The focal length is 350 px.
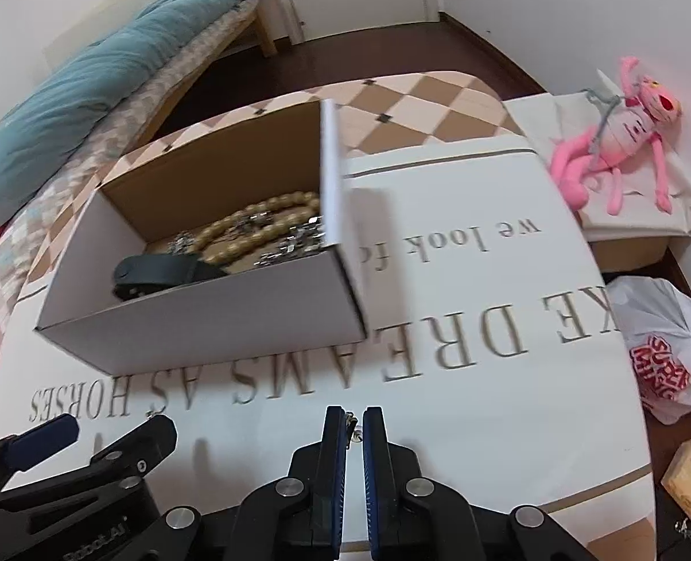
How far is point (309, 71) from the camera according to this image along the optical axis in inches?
59.63

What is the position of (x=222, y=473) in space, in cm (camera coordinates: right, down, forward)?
(-6.1, 9.3, 14.7)

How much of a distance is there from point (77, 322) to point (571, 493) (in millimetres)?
243

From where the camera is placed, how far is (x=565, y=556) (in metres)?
0.041

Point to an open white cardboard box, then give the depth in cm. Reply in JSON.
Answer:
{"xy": [218, 327], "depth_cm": 15.2}

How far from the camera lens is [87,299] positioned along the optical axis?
0.186m

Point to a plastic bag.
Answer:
[666,350]

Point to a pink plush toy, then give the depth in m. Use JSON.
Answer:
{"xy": [620, 132], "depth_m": 0.483}

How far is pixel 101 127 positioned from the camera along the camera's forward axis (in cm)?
52.8

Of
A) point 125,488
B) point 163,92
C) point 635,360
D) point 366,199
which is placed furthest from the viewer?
point 163,92

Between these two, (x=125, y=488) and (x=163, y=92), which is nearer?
(x=125, y=488)

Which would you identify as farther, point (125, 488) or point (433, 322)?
point (433, 322)

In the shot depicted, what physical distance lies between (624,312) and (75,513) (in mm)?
681

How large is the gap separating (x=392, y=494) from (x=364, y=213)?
0.179 meters

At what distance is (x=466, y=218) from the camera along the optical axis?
0.204 metres

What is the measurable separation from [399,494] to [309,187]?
0.204 m

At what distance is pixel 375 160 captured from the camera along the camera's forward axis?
0.828 feet

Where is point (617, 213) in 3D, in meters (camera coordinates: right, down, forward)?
(0.458, -0.132, 0.466)

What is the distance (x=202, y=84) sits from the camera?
1.816 metres

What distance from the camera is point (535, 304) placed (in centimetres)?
16.3
